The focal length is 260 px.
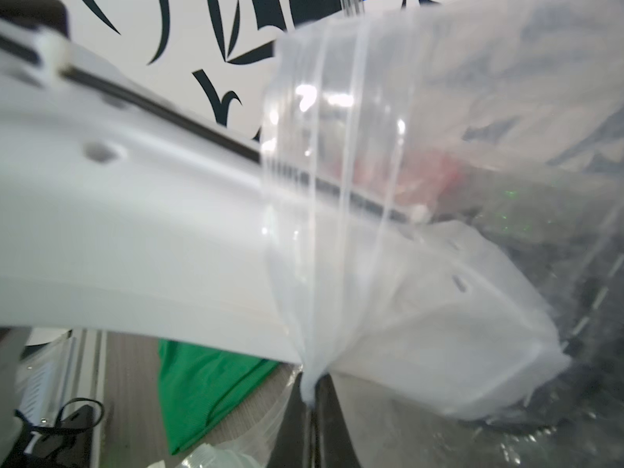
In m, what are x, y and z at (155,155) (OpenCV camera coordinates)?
(-0.038, -0.018, 0.065)

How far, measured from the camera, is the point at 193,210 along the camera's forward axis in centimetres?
6.7

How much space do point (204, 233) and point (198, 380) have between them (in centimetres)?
34.9

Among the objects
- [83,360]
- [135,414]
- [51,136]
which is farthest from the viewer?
[83,360]

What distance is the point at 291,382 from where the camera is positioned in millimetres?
307

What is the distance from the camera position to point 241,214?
72 mm

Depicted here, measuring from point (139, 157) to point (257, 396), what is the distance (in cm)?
31.3

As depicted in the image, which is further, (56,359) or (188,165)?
(56,359)

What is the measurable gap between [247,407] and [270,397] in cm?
2.8

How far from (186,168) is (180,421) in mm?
357

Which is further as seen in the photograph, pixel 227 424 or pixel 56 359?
pixel 56 359

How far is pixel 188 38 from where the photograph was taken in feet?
1.564

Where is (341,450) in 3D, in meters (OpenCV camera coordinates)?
(0.007, 0.047, 0.060)

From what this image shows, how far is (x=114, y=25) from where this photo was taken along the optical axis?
1.420 ft

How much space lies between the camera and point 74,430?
0.347m

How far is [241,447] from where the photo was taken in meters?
0.273

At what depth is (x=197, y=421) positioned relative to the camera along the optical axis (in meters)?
0.308

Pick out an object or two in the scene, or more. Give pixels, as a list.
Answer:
- white forearm [120, 243]
